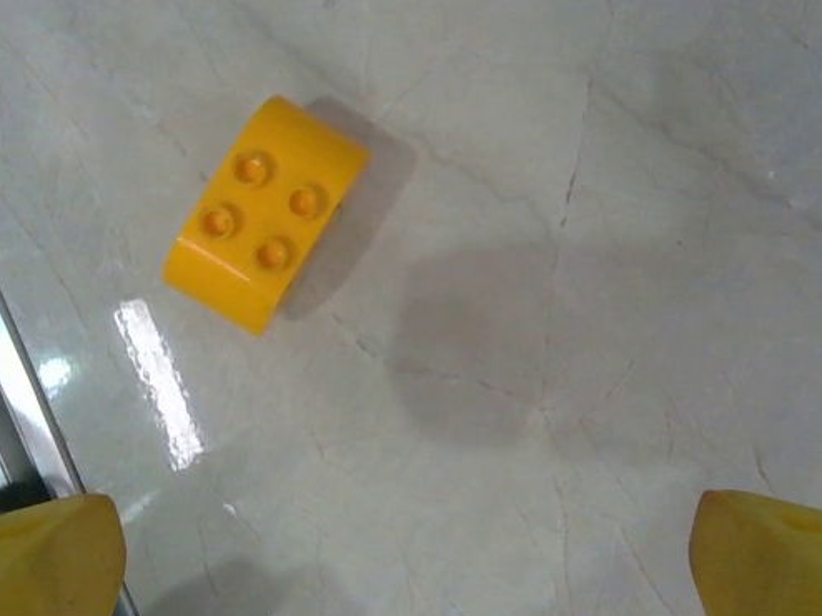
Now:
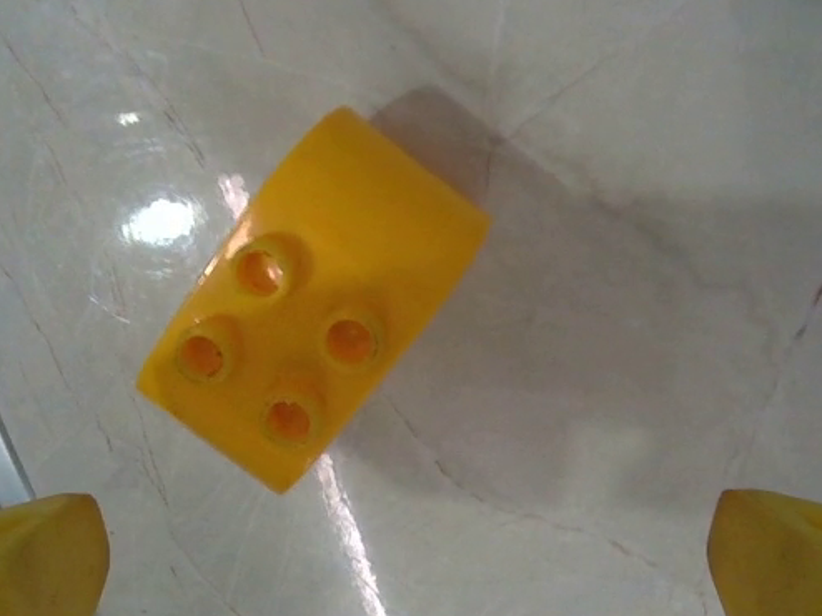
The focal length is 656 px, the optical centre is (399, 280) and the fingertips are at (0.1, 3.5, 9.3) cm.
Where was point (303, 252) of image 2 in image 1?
[270, 160]
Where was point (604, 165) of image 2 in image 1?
[434, 134]
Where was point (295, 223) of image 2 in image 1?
[264, 145]
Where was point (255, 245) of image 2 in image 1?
[244, 155]
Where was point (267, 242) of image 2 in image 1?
[250, 153]
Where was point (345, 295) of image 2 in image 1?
[296, 183]
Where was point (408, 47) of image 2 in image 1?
[311, 75]
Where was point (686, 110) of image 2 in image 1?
[474, 99]
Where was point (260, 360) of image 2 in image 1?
[250, 221]
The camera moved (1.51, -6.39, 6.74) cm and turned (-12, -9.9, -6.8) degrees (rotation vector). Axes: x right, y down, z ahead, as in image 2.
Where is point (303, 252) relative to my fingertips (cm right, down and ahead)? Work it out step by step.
In image 1: (270, 160)
Lens distortion: small
With the camera's turn undone = (270, 160) rotated by (12, 9.9, 6.8) degrees = (405, 5)
Parallax in y = 5 - 252 = -247 px
Pixels from centre = 5 - 280 = -275 px
Depth = (focal length * move down - pixels from centre * move ahead) / parallax = (656 * (-6.39) - (-275) * 6.74) / (-247) = (-4191.84 - (-1853.5)) / (-247) = -2338.34 / (-247) = 9.5 cm
Right of the camera = (x - centre x) * depth / focal length = (303 - 399) * 9.5 / 656 = -1.4 cm
Down from the camera = (y - centre y) * depth / focal length = (252 - 280) * 9.5 / 656 = -0.4 cm
Offset = (right, down, depth) - fingertips = (-1.4, -0.4, 9.5) - (0.1, 3.5, 9.3) = (-1.5, -3.9, 0.2) cm
Would closing now pinch that exact spot? no
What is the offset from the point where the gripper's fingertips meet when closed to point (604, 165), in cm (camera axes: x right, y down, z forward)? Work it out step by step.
In image 1: (434, 134)
Lens distortion: small
With the camera's turn undone = (434, 134) rotated by (12, 9.9, 6.8) degrees = (585, -13)
Parallax in y = -13 - 165 = -178 px
Pixels from centre = -13 - 280 = -293 px
Depth = (focal length * move down - pixels from centre * move ahead) / parallax = (656 * (-6.39) - (-293) * 6.74) / (-178) = (-4191.84 - (-1974.82)) / (-178) = -2217.02 / (-178) = 12.5 cm
Right of the camera = (x - centre x) * depth / focal length = (604 - 399) * 12.5 / 656 = 3.9 cm
Down from the camera = (y - centre y) * depth / focal length = (165 - 280) * 12.5 / 656 = -2.2 cm
Offset = (right, down, depth) - fingertips = (3.9, -2.2, 12.5) - (0.1, 3.5, 9.3) = (3.8, -5.7, 3.2) cm
Would closing now pinch that exact spot? no
